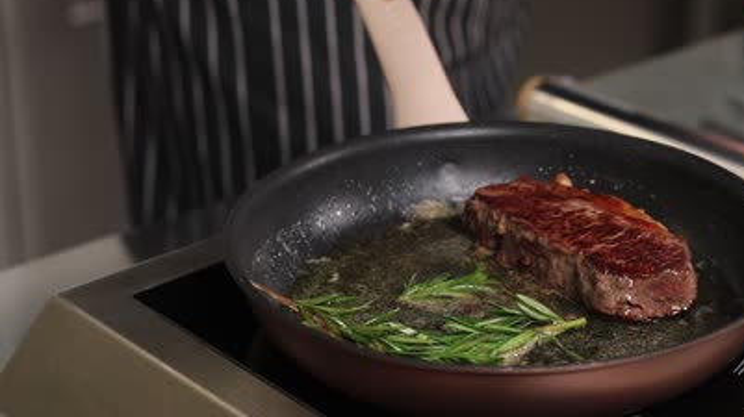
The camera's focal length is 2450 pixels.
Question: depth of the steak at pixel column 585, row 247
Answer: ~1194 millimeters

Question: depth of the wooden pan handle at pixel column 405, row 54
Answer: ~1355 millimeters

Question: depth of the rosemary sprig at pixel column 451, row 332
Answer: ~1155 millimeters

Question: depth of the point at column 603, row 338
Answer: ~1162 millimeters

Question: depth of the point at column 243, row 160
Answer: ~1774 millimeters

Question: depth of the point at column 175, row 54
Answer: ~1760 millimeters

